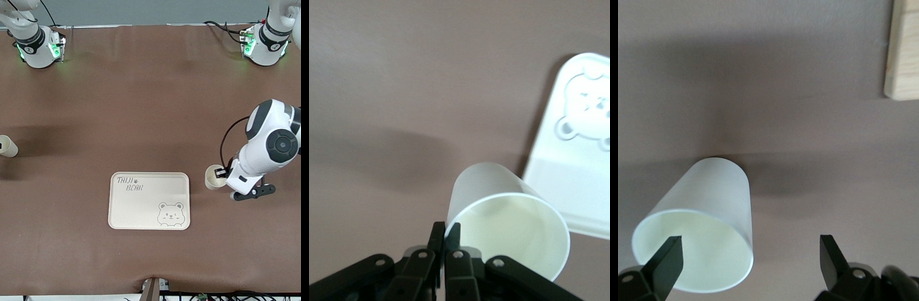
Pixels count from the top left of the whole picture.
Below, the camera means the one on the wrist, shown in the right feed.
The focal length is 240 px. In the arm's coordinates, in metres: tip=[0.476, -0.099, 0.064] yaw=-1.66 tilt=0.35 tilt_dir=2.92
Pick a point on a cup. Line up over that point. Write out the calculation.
Cup: at (706, 213)
Where the gripper would land: (750, 239)
Gap right in the image: about -0.023 m
Gap up in the image: about 0.034 m
Image right, in the arm's axes = (cos(yaw), sin(yaw)) = (cos(-1.66), sin(-1.66)) = (-0.089, -0.996)
Image up, in the arm's axes = (-sin(yaw), cos(yaw)) = (0.996, -0.089)
Move = gap right * image right + gap up * image up = -0.023 * (-0.089, -0.996) + 0.034 * (0.996, -0.089) = (0.036, 0.020) m
Goal = tip + move = (0.476, -0.099) + (0.036, 0.020) = (0.512, -0.079) m
Distance to move = sqrt(0.036^2 + 0.020^2) = 0.041 m
Lined up before the move (within 0.02 m)? 0.041 >= 0.02, so no
